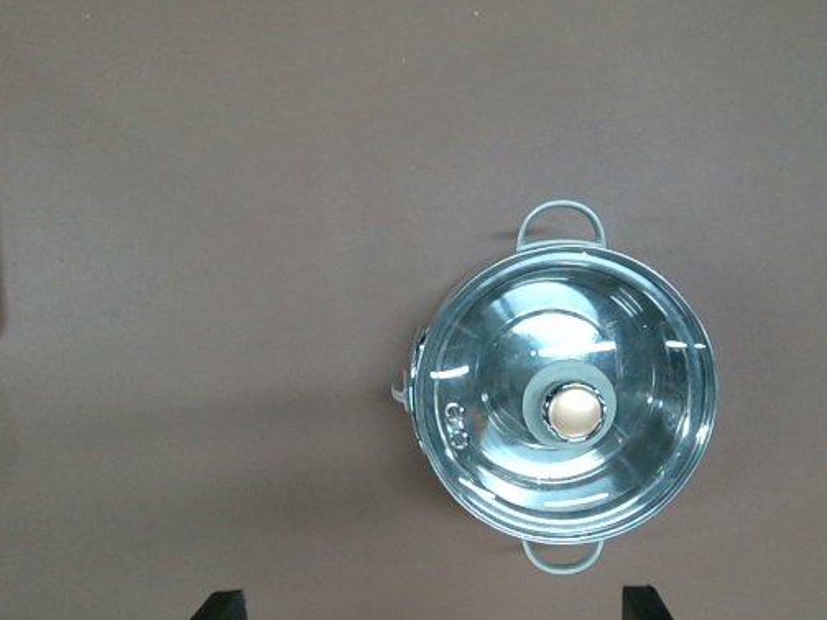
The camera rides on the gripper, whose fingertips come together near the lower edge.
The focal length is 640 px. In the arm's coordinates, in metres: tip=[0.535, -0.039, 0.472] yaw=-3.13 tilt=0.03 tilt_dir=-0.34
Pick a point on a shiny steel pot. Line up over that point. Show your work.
Shiny steel pot: pixel (556, 393)
Spot straight below the gripper: (472, 384)
Offset right in the image ≈ 0.063 m
Offset up in the image ≈ 0.008 m
Image right, in the arm's axes = (cos(yaw), sin(yaw)) = (cos(-3.13), sin(-3.13)) = (-1.000, -0.012)
Image up, in the arm's axes = (-sin(yaw), cos(yaw)) = (0.012, -1.000)
Move = offset right · image right + offset up · image up = 0.063 · (-1.000, -0.012) + 0.008 · (0.012, -1.000) = (-0.063, -0.009) m
New position = tip + move = (0.535, -0.039) + (-0.063, -0.009) = (0.472, -0.048) m
Distance to move = √((-0.063)² + (-0.009)²) = 0.064 m
Lined up to begin with (within 0.02 m)? 0.064 ≥ 0.02, so no
